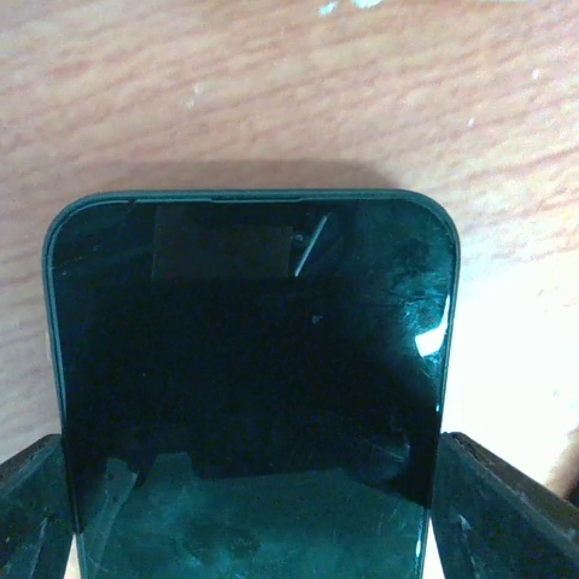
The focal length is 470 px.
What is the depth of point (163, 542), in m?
0.091
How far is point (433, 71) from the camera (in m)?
0.083
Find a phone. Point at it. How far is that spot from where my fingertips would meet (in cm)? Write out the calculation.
Where the fingertips would meet: pixel (252, 463), depth ~ 9.5 cm
Phone: pixel (251, 340), depth ~ 8.4 cm
Forward = object depth - fingertip depth = 8.4 - 9.5 = -1.1 cm
Right of the fingertips ~ 0.0 cm
Down from the fingertips ~ -2.6 cm
Straight-line distance = sqrt(forward**2 + right**2 + down**2) = sqrt((-1.1)**2 + 0.0**2 + (-2.6)**2) = 2.8 cm
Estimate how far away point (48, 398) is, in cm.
9.5
